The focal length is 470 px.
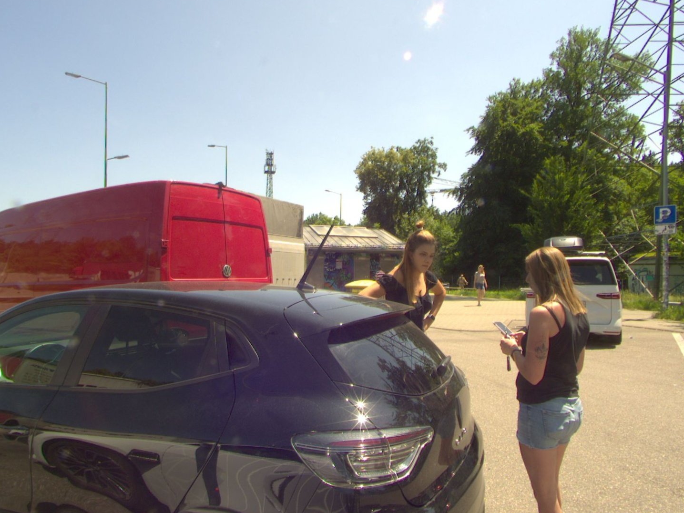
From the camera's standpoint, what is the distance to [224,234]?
5.48m

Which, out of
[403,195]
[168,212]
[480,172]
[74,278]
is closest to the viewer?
[168,212]

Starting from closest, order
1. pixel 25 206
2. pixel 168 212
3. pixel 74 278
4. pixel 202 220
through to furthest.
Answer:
pixel 168 212 → pixel 202 220 → pixel 74 278 → pixel 25 206

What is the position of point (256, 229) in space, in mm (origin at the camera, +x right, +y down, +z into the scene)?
(-1121, -336, 6005)

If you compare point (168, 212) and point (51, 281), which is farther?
point (51, 281)

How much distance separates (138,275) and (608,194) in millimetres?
55604

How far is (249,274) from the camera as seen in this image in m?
5.79

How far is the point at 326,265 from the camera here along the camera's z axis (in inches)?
1160

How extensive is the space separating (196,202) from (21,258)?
3236 millimetres

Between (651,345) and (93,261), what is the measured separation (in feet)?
36.2

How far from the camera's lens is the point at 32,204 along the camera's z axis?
642cm

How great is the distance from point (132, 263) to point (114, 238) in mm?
468

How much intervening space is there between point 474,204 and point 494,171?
15.9 feet

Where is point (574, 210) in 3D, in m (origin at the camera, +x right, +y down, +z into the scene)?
(15.13, -2.86, 32.12)

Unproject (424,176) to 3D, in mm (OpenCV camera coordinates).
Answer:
(10998, -10393, 64781)

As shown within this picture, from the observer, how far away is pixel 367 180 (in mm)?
63673

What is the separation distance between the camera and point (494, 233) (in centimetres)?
5324

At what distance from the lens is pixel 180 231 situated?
497cm

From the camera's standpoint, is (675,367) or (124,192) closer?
(124,192)

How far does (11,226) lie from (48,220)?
120 cm

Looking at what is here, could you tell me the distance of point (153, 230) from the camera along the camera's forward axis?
191 inches

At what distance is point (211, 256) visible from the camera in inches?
207

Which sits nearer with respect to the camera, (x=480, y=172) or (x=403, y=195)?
(x=480, y=172)
